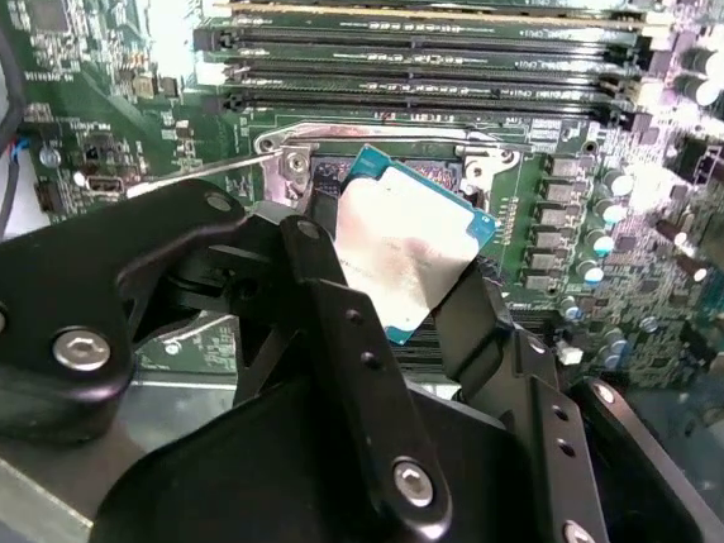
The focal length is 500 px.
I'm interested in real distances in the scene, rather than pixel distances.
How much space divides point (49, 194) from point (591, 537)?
22.0 centimetres

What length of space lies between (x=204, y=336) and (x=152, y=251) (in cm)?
17.0

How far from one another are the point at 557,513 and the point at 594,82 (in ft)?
0.527

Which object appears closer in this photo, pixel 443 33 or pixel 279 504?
pixel 279 504

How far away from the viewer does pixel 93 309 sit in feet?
0.219

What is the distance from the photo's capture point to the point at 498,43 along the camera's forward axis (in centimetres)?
17.5

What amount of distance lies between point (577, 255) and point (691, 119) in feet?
0.216

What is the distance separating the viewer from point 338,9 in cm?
17.0

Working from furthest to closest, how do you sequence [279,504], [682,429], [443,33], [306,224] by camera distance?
[682,429], [443,33], [306,224], [279,504]

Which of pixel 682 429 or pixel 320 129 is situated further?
pixel 682 429

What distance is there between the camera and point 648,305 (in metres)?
0.232

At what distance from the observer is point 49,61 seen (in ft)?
0.596

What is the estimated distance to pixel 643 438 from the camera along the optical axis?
0.100 metres

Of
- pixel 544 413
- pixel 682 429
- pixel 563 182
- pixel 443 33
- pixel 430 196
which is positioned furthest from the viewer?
pixel 682 429

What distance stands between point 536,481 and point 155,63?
182mm

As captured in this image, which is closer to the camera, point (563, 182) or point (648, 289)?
point (563, 182)

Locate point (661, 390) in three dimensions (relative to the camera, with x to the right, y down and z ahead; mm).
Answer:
(154, 61, 256)

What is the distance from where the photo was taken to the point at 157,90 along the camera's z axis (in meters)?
0.186

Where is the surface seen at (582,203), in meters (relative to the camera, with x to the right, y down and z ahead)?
(0.091, -0.028, 0.206)

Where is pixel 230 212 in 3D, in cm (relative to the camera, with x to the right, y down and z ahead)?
(-2.7, -1.2, 10.3)

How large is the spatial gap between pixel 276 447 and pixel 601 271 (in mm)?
197

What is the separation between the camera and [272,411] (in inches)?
2.77

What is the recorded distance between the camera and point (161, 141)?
0.196m
